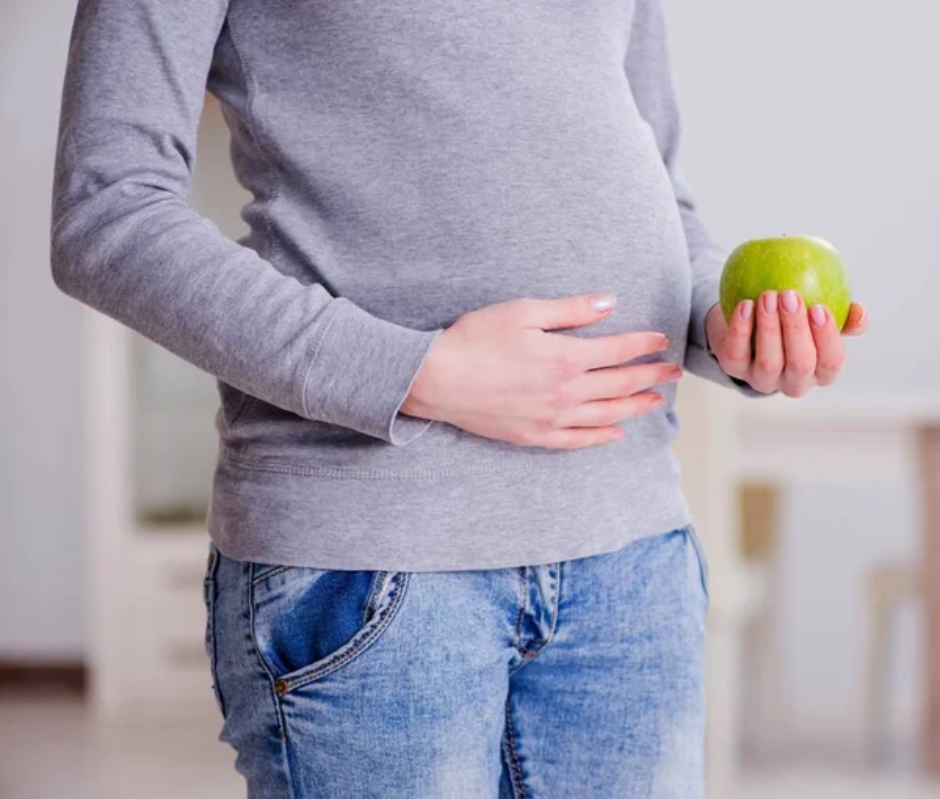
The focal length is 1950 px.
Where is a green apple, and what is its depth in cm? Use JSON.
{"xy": [787, 274], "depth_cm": 123.3}
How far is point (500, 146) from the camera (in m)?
1.130
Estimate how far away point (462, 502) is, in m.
1.114
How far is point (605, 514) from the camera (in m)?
1.150
